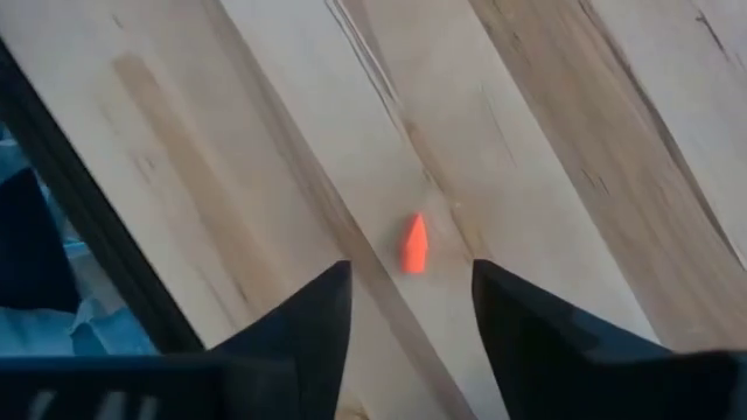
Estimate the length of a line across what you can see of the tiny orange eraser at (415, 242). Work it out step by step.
Actual size ≈ 2.7 cm
Edges: (412, 273), (418, 213)
Apparent size = √((418 − 412)² + (273 − 213)²) = 60 px
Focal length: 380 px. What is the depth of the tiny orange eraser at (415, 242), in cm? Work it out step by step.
Distance = focal length × actual size / apparent size = 380 × 2.7 / 60 = 17.1 cm
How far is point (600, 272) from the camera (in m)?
0.163
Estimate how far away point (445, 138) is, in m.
0.160
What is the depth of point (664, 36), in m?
0.149
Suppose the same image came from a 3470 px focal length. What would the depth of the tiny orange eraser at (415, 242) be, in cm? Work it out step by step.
Distance = focal length × actual size / apparent size = 3470 × 2.7 / 60 = 156.2 cm
